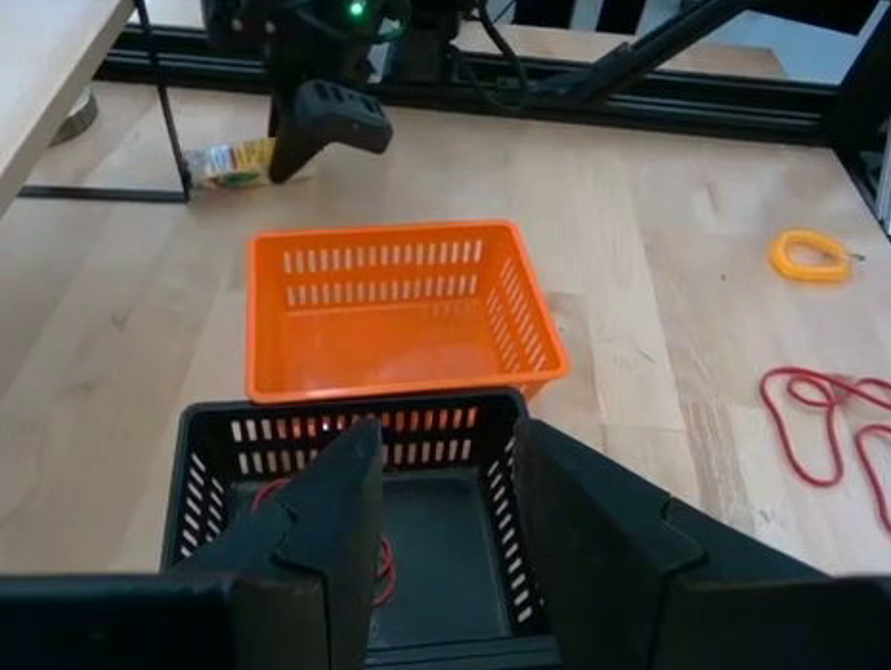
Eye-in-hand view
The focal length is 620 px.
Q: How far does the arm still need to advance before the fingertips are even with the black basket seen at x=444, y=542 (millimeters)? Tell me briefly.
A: The axial distance from the jaws to the black basket seen at x=444, y=542 is 147 millimeters.
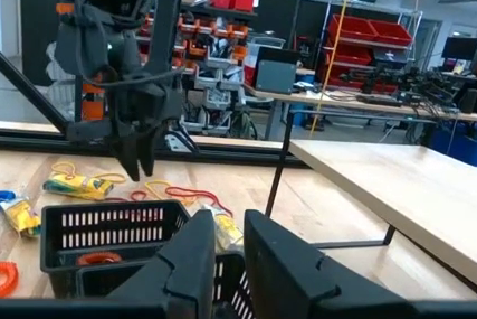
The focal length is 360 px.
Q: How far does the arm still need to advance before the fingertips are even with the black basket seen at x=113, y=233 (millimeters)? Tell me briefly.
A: The axial distance from the jaws to the black basket seen at x=113, y=233 is 265 millimeters.
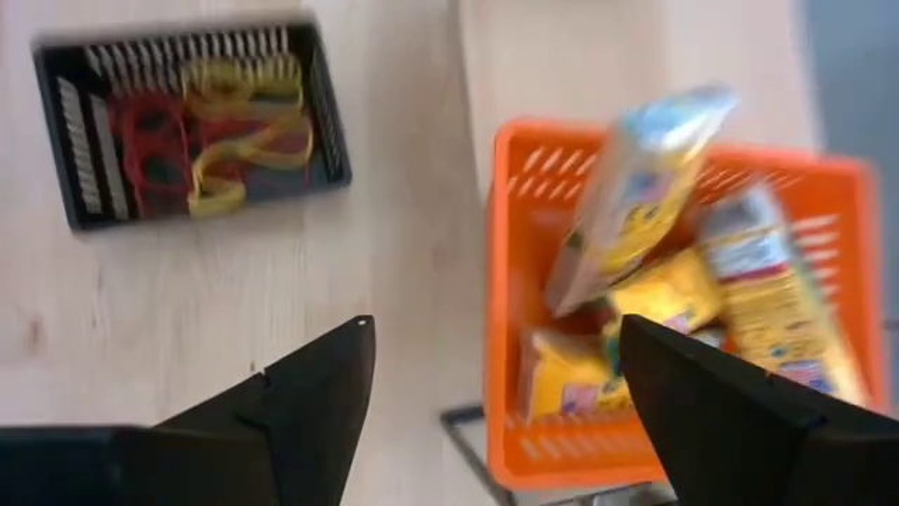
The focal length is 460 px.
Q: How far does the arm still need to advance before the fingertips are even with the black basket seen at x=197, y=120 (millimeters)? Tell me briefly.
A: The axial distance from the jaws to the black basket seen at x=197, y=120 is 223 millimeters.
